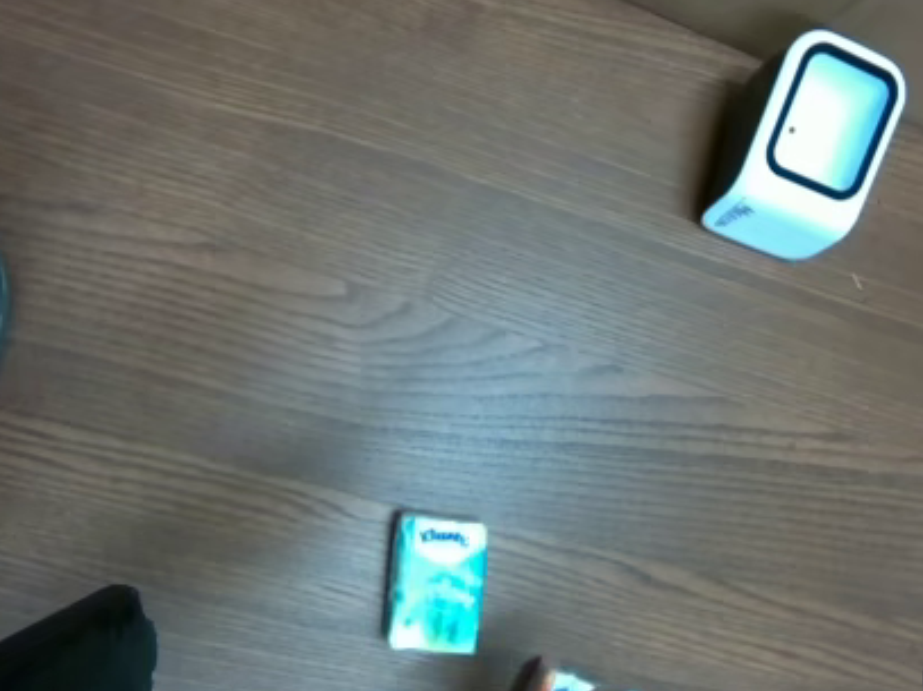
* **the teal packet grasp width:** 0.05 metres
